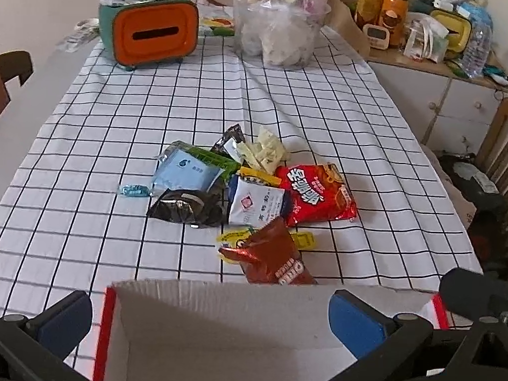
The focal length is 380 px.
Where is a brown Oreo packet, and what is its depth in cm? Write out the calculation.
Pixel: (269, 258)
Edge pixels: (246, 277), (297, 250)
Size in the image = sqrt((297 - 246)**2 + (277 - 250)**2) = 58 px
True size ~ 6.0 cm
Distance from the camera = focal length * true size / size in the image = 380 * 6.0 / 58 = 39.3 cm
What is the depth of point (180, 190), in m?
0.46
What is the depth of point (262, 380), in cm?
32.2
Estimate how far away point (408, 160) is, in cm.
58.0
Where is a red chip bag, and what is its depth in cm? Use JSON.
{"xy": [321, 197], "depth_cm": 46.3}
